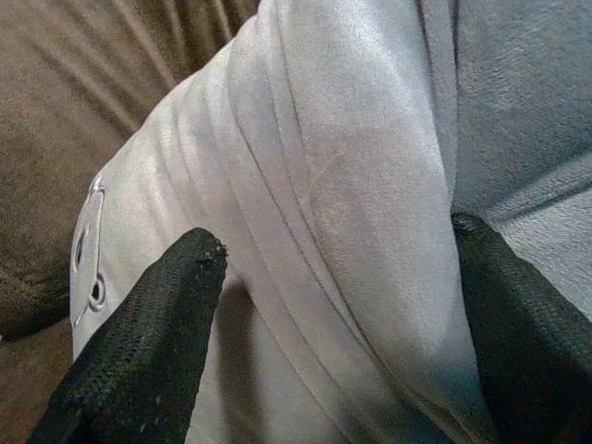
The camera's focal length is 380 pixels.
Query: How far does the pillow at (351, 213) lie from the point of view of this shot?
Result: 82 millimeters
Query: Does pixel (94, 294) lie beyond 82 millimeters of the camera? Yes or no?
Result: yes
Query: Is pixel (400, 44) in excess of 42 millimeters from the lens? Yes or no?
Result: yes
Query: Which lies at the greater depth: pixel (354, 406) or pixel (172, 311)?
Result: pixel (354, 406)
Query: Camera-to-pixel (279, 27) range?
Result: 98 millimeters
Query: the depth at pixel (463, 220)?
Result: 92 millimeters
Query: Would pixel (560, 30) be more than 140 millimeters from the camera in this shot? Yes or no?
Result: no
